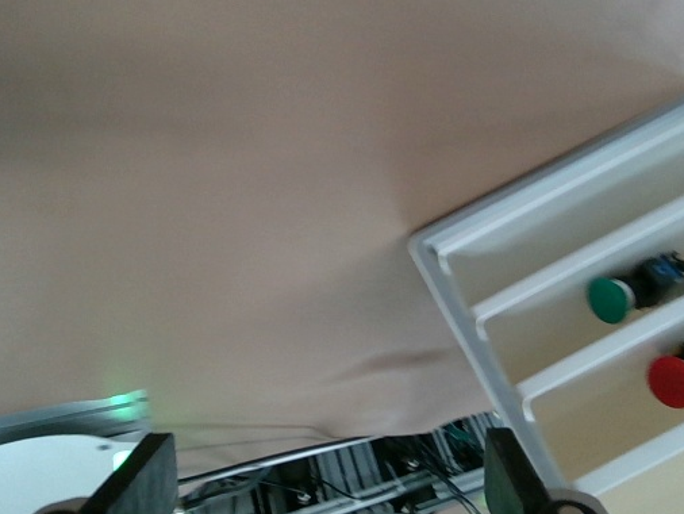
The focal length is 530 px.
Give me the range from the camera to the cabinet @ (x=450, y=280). approx. 41.9 centimeters
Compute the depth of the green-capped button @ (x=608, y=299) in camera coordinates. approx. 40.0 centimeters
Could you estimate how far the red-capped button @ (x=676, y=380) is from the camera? approx. 37.1 centimeters
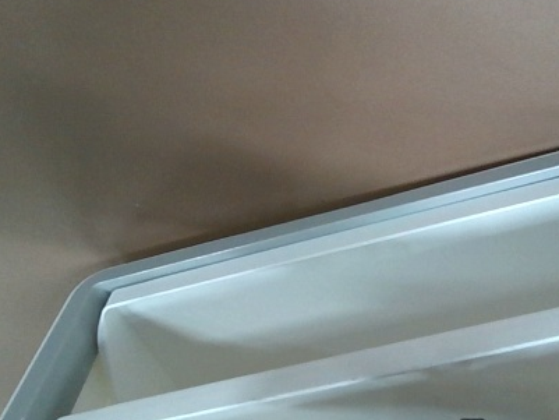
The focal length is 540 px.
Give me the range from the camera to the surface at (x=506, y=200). approx. 20.8 centimeters
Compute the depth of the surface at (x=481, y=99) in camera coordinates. approx. 20.9 centimeters
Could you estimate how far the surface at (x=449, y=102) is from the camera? approx. 21.1 centimeters
